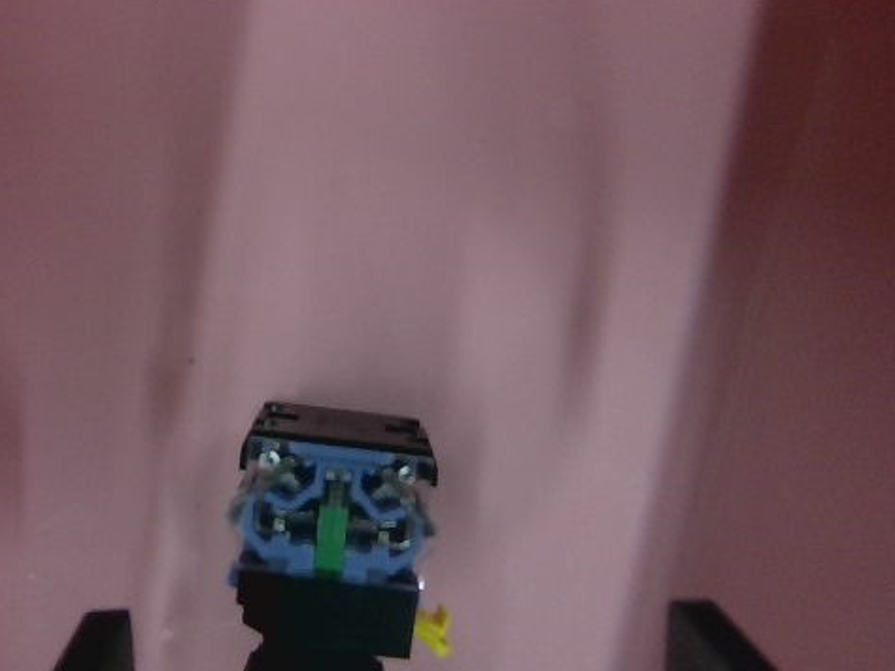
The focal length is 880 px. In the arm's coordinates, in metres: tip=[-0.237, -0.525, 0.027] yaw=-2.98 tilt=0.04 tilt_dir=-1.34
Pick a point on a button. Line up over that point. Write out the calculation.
Button: at (331, 543)
Spot straight below the gripper: (393, 625)
Offset right in the image ≈ -0.011 m
Offset up in the image ≈ 0.018 m
Image right, in the arm's axes = (cos(yaw), sin(yaw)) = (cos(-2.98), sin(-2.98)) = (-0.987, -0.161)
Image up, in the arm's axes = (-sin(yaw), cos(yaw)) = (0.161, -0.987)
Move = offset right × image right + offset up × image up = -0.011 × (-0.987, -0.161) + 0.018 × (0.161, -0.987) = (0.014, -0.016) m
Target = tip + move = (-0.237, -0.525) + (0.014, -0.016) = (-0.223, -0.541) m
Distance to move = √(0.014² + (-0.016)²) = 0.021 m
Lined up before the move (within 0.02 m)? 0.021 ≥ 0.02, so no
